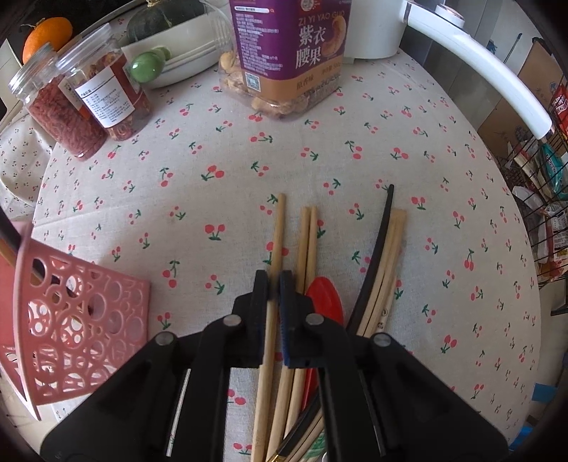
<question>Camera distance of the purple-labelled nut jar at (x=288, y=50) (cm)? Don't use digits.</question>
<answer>Ten centimetres.</answer>
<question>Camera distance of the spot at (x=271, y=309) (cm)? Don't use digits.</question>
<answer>Twelve centimetres.</answer>
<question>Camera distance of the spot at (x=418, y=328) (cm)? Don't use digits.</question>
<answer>Eleven centimetres.</answer>
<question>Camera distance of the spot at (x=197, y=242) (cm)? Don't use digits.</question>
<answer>Fourteen centimetres.</answer>
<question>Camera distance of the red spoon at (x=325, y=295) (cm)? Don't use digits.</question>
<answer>Twelve centimetres.</answer>
